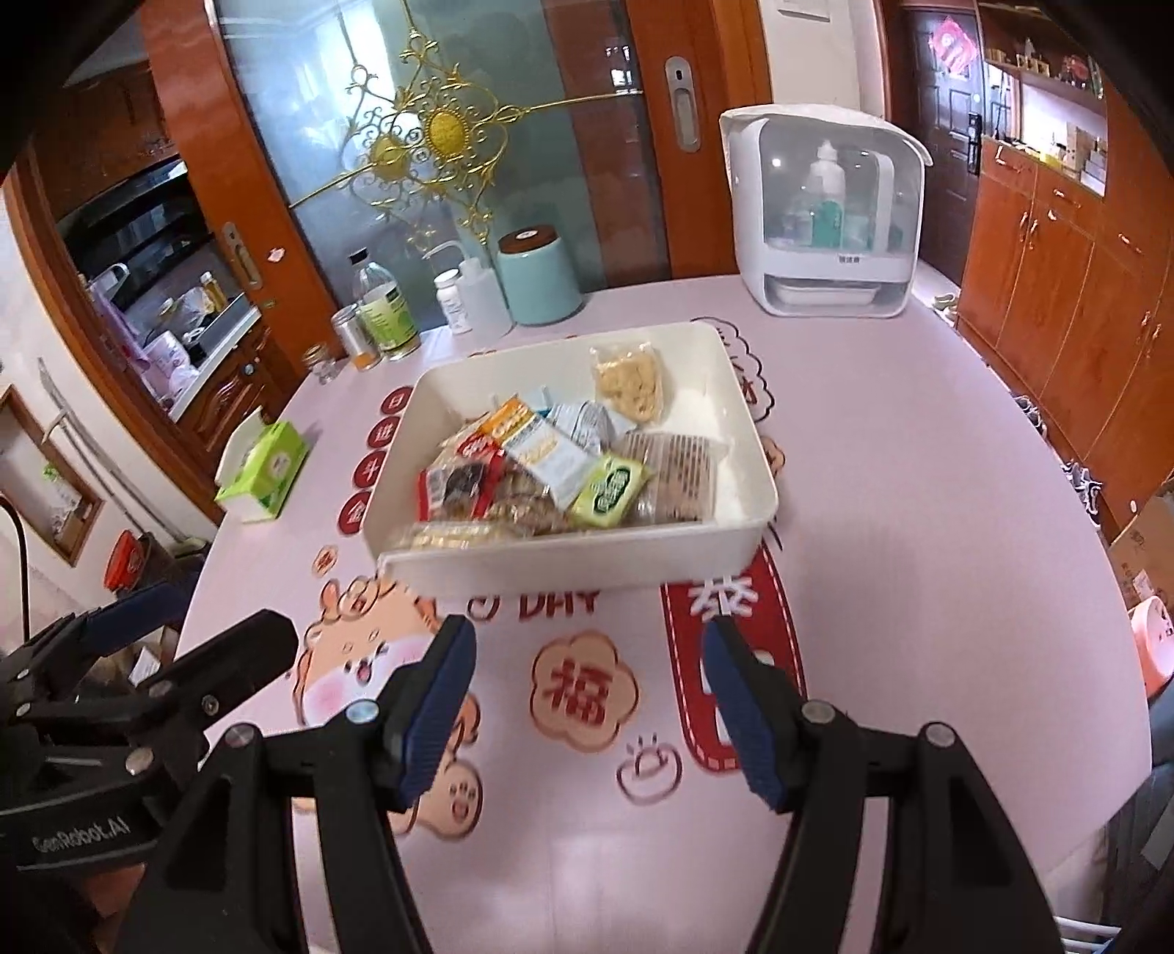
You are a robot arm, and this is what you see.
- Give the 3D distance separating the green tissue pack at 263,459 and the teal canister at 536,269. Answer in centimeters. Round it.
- approx. 45 centimeters
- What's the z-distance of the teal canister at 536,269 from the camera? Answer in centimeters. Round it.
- approx. 56 centimeters
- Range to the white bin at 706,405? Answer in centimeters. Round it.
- approx. 46 centimeters
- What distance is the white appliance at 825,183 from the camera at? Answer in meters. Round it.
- approx. 0.40 meters
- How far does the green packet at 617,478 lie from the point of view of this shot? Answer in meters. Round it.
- approx. 0.35 meters
